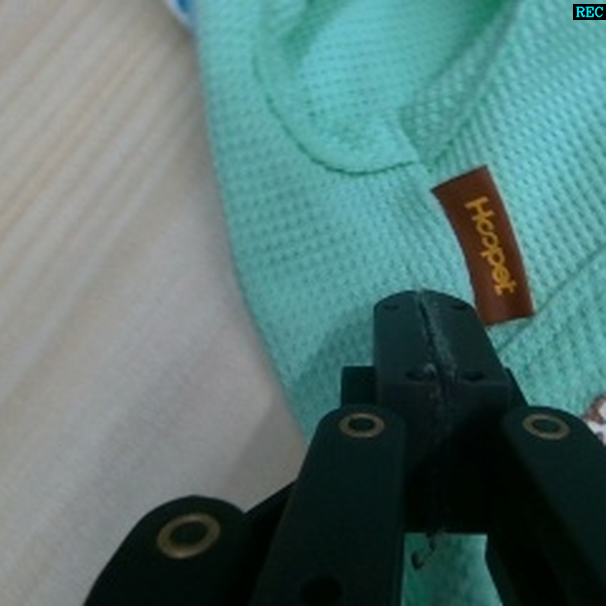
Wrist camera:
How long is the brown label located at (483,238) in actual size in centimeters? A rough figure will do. 3 cm
